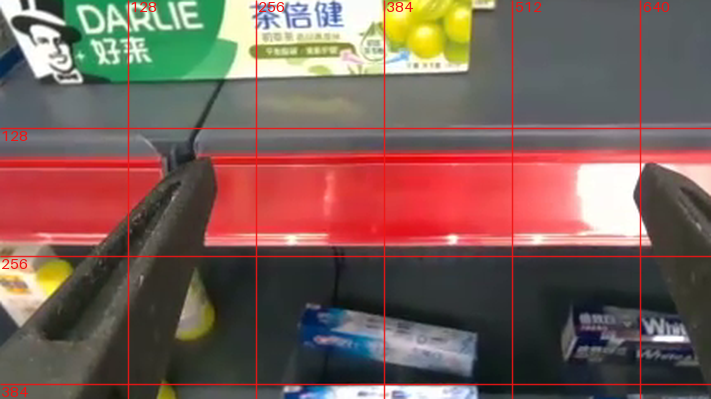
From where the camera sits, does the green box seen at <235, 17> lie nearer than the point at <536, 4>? yes
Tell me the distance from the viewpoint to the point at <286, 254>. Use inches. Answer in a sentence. The z-distance from the camera to the point at <286, 254> is 29.2 in.
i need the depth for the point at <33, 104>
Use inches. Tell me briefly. The camera depth at the point at <33, 104> is 10.7 in.
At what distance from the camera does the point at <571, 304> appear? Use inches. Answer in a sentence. The point at <571, 304> appears at a camera distance of 25.8 in.
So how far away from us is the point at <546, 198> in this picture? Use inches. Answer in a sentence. The point at <546, 198> has a depth from the camera of 8.7 in.
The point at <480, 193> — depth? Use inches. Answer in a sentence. The camera sees the point at <480, 193> at a depth of 8.8 in.
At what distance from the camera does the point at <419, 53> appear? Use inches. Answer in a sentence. The z-distance from the camera to the point at <419, 53> is 10.1 in.
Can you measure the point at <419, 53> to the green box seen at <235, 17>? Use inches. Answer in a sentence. As the crow flies, the point at <419, 53> to the green box seen at <235, 17> is 3.4 in.
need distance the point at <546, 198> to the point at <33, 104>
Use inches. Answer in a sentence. The Euclidean distance from the point at <546, 198> to the point at <33, 104> measures 9.7 in.
